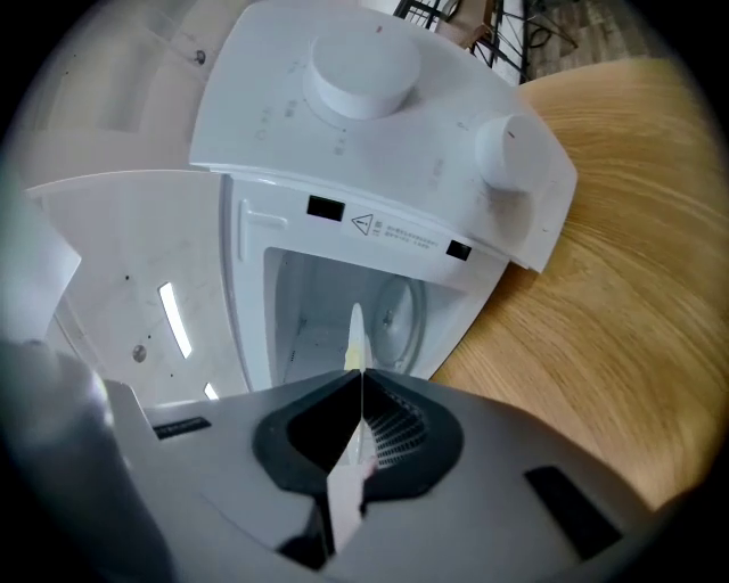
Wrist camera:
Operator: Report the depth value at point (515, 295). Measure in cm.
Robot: 14.2 centimetres
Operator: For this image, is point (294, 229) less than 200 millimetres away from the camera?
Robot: Yep
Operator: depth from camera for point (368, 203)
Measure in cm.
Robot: 10.0 centimetres
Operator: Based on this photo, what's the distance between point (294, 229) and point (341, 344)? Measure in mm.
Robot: 353 millimetres
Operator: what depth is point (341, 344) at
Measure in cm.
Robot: 40.9 centimetres
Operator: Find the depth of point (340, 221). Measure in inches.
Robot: 4.1 inches
